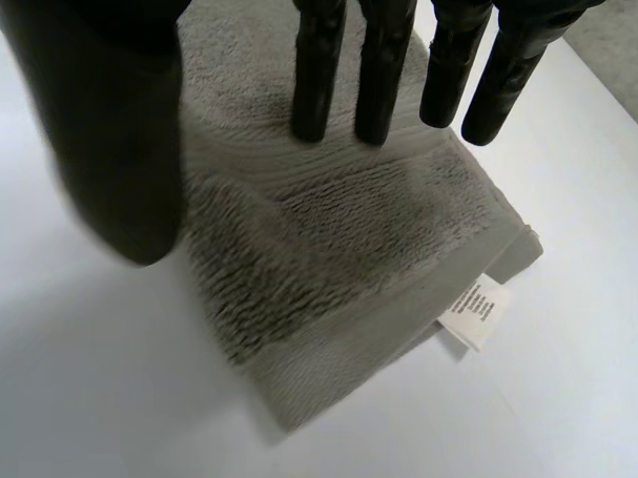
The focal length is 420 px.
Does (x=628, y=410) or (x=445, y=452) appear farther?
(x=628, y=410)

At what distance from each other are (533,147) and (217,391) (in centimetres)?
31.5

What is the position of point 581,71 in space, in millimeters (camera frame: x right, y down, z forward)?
(346, -220, 538)

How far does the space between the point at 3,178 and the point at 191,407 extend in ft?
0.357

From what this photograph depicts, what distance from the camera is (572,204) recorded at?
31.9 centimetres

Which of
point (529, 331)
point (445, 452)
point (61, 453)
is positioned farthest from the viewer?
point (529, 331)

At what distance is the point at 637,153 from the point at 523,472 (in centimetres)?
45.9

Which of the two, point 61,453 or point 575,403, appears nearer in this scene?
point 61,453

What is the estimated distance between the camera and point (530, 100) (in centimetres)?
38.9

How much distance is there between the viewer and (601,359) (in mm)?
237

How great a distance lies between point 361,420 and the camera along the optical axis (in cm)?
16.0

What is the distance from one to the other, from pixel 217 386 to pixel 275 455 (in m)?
0.031

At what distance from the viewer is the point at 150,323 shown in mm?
147

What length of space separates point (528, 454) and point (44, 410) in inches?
7.53

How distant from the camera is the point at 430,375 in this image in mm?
182

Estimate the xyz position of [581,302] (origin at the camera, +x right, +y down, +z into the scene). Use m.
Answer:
(0.162, 0.039, 0.255)

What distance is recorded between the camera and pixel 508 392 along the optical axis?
0.641ft

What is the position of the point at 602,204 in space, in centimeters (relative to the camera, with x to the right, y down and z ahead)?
(24.0, -2.9, 34.7)

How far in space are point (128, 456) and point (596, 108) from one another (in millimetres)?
573

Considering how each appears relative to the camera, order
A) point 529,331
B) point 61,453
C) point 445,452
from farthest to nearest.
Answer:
point 529,331 > point 445,452 > point 61,453

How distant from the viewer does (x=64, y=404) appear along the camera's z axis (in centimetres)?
12.8

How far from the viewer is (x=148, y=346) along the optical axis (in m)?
0.144

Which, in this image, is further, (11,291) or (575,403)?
(575,403)
